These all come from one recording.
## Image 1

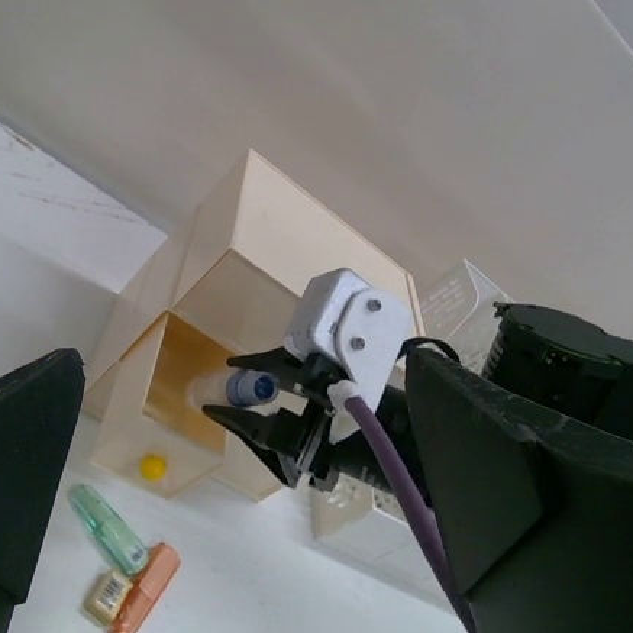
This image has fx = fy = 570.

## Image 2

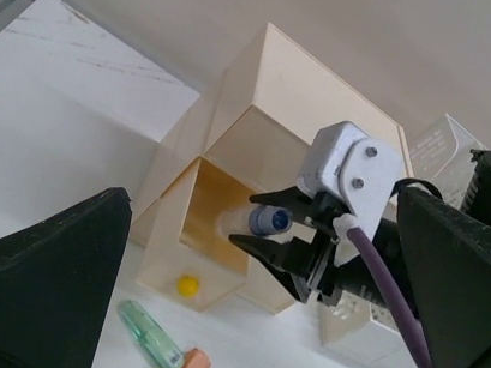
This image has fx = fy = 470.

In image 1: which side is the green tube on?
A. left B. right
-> A
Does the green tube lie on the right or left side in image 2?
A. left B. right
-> A
